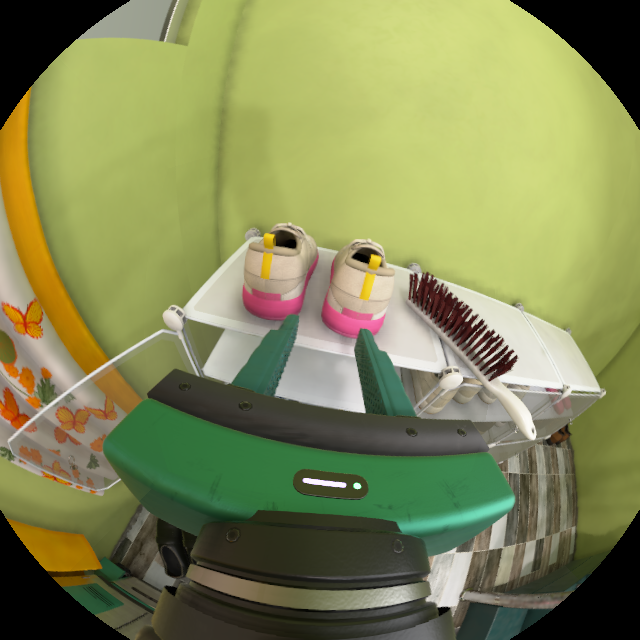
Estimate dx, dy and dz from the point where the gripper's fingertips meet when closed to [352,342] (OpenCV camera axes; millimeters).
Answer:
(39, 20, 107)

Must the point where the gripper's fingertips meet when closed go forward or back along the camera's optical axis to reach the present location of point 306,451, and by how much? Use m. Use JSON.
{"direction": "back", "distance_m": 0.153}

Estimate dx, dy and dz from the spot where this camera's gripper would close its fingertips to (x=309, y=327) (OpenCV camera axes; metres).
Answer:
(-0.022, -0.002, 0.116)

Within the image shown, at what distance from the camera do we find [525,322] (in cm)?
48.0

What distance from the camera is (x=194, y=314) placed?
0.302 meters

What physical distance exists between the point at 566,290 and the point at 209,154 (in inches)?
48.09

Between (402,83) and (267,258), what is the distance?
19.19 inches

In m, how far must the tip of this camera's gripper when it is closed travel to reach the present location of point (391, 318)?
0.200

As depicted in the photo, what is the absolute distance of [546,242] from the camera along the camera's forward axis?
39.7 cm

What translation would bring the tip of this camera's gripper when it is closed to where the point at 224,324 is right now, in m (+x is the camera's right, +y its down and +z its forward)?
(-0.143, -0.006, 0.091)

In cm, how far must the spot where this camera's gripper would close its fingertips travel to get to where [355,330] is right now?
10.6

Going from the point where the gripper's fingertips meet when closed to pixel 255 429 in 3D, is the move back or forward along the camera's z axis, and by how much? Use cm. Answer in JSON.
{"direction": "back", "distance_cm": 14.8}

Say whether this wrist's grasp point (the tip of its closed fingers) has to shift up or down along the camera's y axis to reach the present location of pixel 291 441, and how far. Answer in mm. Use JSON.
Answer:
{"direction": "down", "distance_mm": 23}

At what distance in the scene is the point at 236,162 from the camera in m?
0.429

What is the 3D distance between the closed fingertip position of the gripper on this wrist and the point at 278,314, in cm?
12.3

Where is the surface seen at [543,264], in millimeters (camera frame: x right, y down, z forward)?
(712, -177, 442)

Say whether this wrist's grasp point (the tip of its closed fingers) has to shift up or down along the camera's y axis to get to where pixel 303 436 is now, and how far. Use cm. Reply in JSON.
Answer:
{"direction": "down", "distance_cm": 2.2}

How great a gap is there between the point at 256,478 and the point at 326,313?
10.92 inches

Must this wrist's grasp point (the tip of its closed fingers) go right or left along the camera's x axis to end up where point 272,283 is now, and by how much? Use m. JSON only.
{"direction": "left", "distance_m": 0.067}

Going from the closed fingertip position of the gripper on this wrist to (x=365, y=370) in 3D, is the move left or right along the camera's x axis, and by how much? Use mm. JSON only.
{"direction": "right", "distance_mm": 25}
